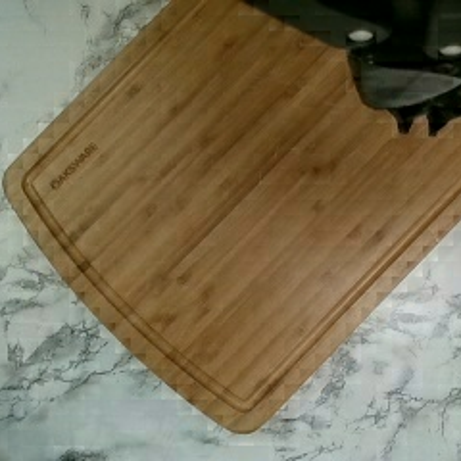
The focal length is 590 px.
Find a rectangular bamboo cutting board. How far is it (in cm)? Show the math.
Location: (266, 210)
Endpoints: (128, 46), (386, 293)
Size in the image = √((386 - 128)² + (293 - 46)²) = 357 px
Real size ≈ 29.2 cm
Distance from the camera = focal length × real size / size in the image = 590 × 29.2 / 357 = 48.3 cm
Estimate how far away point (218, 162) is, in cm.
47.7
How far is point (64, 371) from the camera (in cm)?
47.7
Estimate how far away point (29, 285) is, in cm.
48.4
